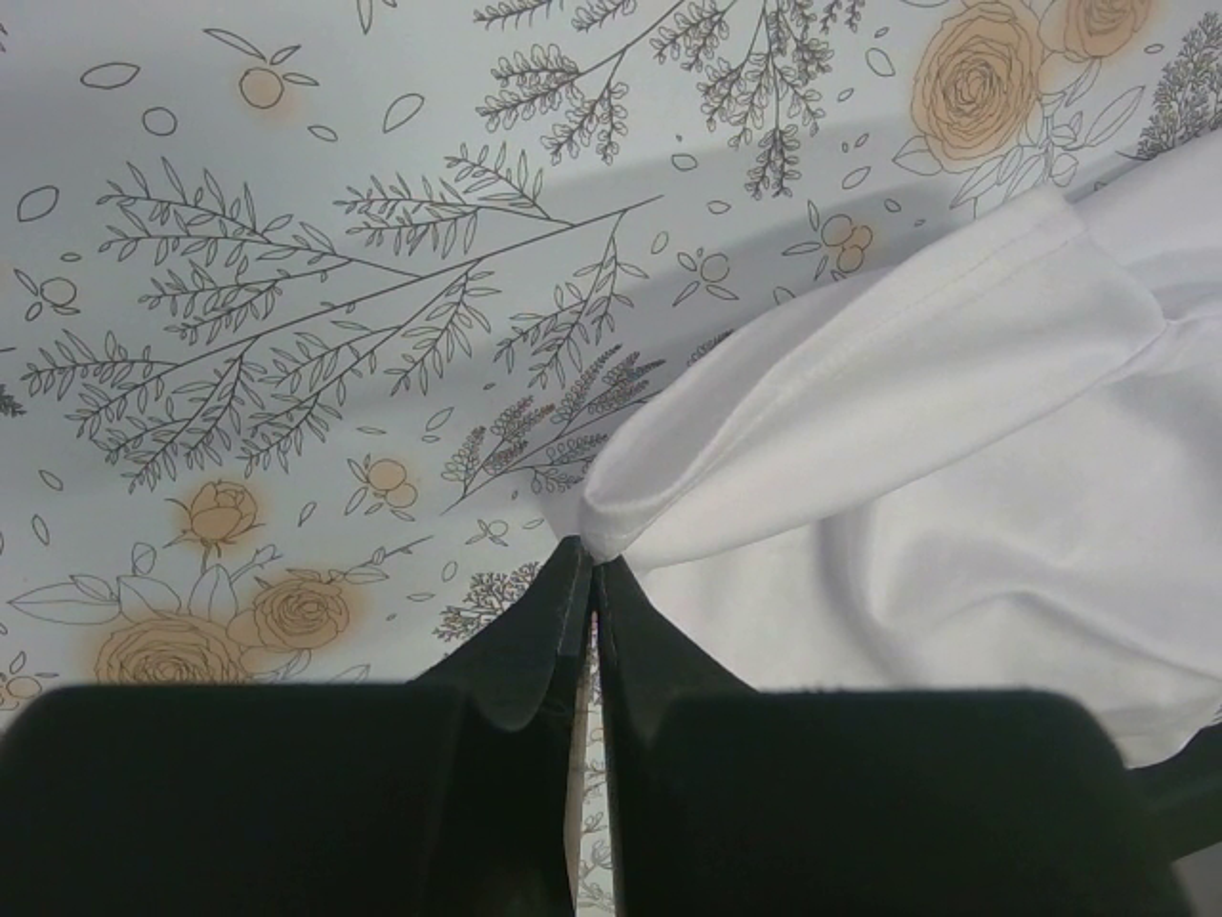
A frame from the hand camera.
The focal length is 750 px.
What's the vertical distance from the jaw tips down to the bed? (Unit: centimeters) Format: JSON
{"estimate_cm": 7.0}

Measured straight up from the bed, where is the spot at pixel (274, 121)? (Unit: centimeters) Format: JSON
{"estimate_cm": 0.0}

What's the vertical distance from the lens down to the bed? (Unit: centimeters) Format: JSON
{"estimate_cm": 19.1}

